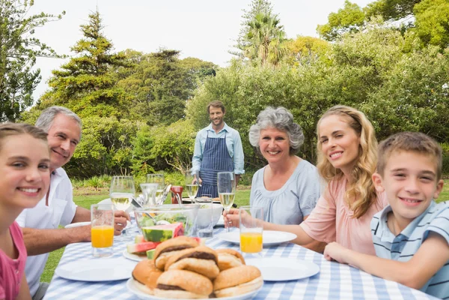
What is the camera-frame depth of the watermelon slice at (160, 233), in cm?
168.8
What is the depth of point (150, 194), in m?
2.650
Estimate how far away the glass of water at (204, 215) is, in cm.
218.6
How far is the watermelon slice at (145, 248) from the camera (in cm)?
178.0
